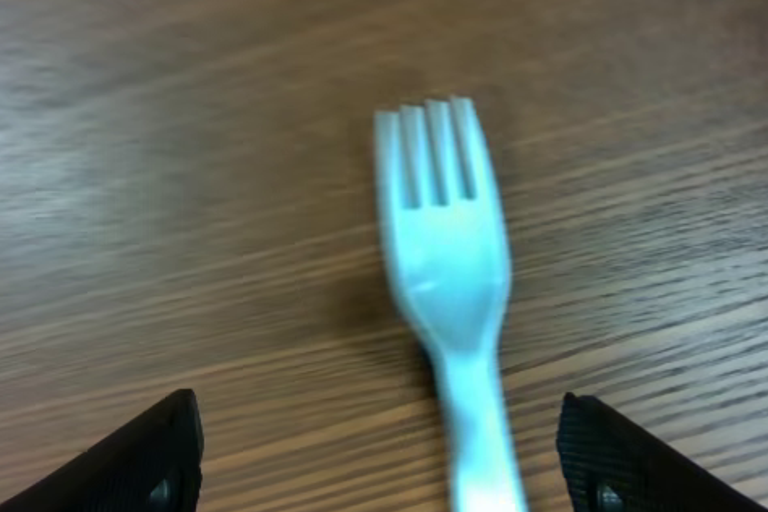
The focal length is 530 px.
sideways and up-down gripper shift to the fork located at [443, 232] (inches)	0.4 to the right, 0.8 up
